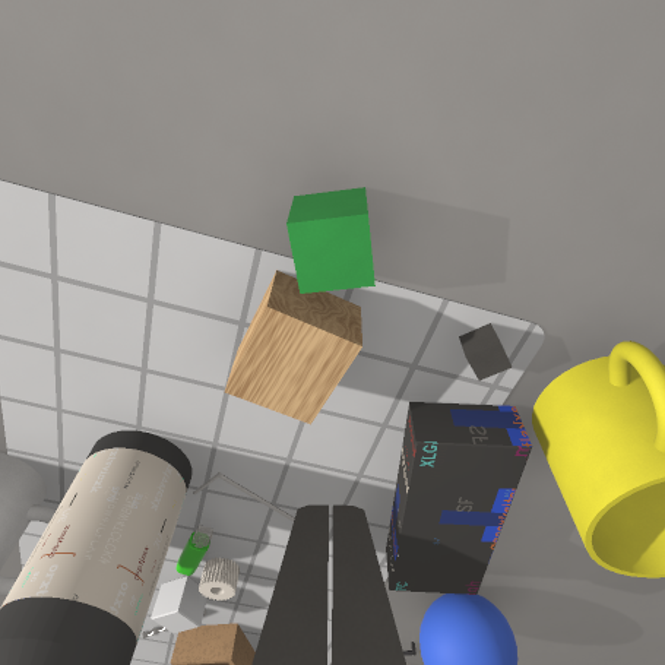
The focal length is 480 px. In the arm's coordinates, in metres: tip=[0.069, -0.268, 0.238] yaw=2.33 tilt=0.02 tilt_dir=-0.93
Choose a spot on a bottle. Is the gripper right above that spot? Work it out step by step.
Bottle: at (86, 580)
Going straight down, the gripper lands at: (338, 265)
Error right in the image ≈ -0.120 m
Error up in the image ≈ -0.125 m
Image right, in the arm's axes = (cos(yaw), sin(yaw)) = (cos(2.33), sin(2.33)) = (-0.688, 0.725)
Image up, in the arm's axes = (-sin(yaw), cos(yaw)) = (-0.725, -0.688)
Move = error right × image right + error up × image up = -0.120 × (-0.688, 0.725) + (-0.125) × (-0.725, -0.688) = (0.173, -0.001) m
Target = tip + move = (0.069, -0.268) + (0.173, -0.001) = (0.242, -0.269) m
Length of the move = √(0.173² + (-0.001)²) = 0.173 m
Lined up (within 0.02 m)? 0.173 ≥ 0.02, so no
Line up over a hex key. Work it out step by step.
Hex key: at (246, 491)
Going straight down, the gripper lands at: (338, 265)
Error right in the image ≈ -0.063 m
Error up in the image ≈ -0.178 m
Image right, in the arm's axes = (cos(yaw), sin(yaw)) = (cos(2.33), sin(2.33)) = (-0.688, 0.725)
Image up, in the arm's axes = (-sin(yaw), cos(yaw)) = (-0.725, -0.688)
Move = error right × image right + error up × image up = -0.063 × (-0.688, 0.725) + (-0.178) × (-0.725, -0.688) = (0.172, 0.077) m
Target = tip + move = (0.069, -0.268) + (0.172, 0.077) = (0.241, -0.191) m
Length of the move = √(0.172² + 0.077²) = 0.188 m
Lined up already (within 0.02 m)? 0.188 ≥ 0.02, so no
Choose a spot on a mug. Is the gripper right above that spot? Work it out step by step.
Mug: at (629, 455)
Going straight down, the gripper lands at: (338, 265)
Error right in the image ≈ 0.135 m
Error up in the image ≈ -0.062 m
Image right, in the arm's axes = (cos(yaw), sin(yaw)) = (cos(2.33), sin(2.33)) = (-0.688, 0.725)
Image up, in the arm's axes = (-sin(yaw), cos(yaw)) = (-0.725, -0.688)
Move = error right × image right + error up × image up = 0.135 × (-0.688, 0.725) + (-0.062) × (-0.725, -0.688) = (-0.048, 0.141) m
Target = tip + move = (0.069, -0.268) + (-0.048, 0.141) = (0.021, -0.127) m
Length of the move = √((-0.048)² + 0.141²) = 0.149 m
Lined up (within 0.02 m)? 0.149 ≥ 0.02, so no
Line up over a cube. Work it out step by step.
Cube: at (331, 240)
Going straight down, the gripper lands at: (338, 265)
Error right in the image ≈ -0.003 m
Error up in the image ≈ 0.029 m
Image right, in the arm's axes = (cos(yaw), sin(yaw)) = (cos(2.33), sin(2.33)) = (-0.688, 0.725)
Image up, in the arm's axes = (-sin(yaw), cos(yaw)) = (-0.725, -0.688)
Move = error right × image right + error up × image up = -0.003 × (-0.688, 0.725) + 0.029 × (-0.725, -0.688) = (-0.019, -0.022) m
Target = tip + move = (0.069, -0.268) + (-0.019, -0.022) = (0.050, -0.290) m
Length of the move = √((-0.019)² + (-0.022)²) = 0.029 m
Lined up already (within 0.02 m)? 0.029 ≥ 0.02, so no
